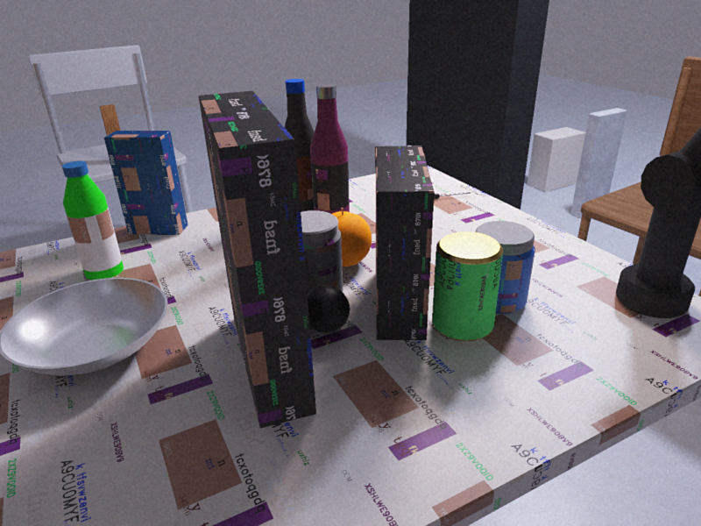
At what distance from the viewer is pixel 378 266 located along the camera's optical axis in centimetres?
58.4

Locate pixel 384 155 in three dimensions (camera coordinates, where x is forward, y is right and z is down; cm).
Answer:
(64.6, 4.1, -12.9)

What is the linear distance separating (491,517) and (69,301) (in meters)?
1.033

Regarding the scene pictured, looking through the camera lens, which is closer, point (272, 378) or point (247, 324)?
point (247, 324)

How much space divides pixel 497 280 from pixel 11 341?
546 mm

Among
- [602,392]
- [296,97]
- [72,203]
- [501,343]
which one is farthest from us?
[296,97]

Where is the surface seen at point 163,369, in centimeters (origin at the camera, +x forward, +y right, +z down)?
(59.7, -20.8, 11.9)

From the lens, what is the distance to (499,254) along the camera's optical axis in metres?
0.585

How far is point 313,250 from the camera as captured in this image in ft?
2.141

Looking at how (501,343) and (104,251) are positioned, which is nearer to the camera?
(501,343)

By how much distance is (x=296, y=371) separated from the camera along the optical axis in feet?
1.633

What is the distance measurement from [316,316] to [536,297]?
0.297 meters

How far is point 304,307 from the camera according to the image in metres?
0.468

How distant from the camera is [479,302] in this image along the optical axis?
598 mm

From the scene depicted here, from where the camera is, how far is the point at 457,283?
58.9 cm

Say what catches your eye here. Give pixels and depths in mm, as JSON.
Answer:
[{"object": "bottle", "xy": [329, 155], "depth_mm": 828}, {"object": "bowl", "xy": [83, 326], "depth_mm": 666}, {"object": "ball", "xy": [328, 309], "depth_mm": 615}, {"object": "box", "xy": [147, 181], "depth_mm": 856}]

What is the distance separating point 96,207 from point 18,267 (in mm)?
196

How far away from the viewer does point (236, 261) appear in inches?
16.82
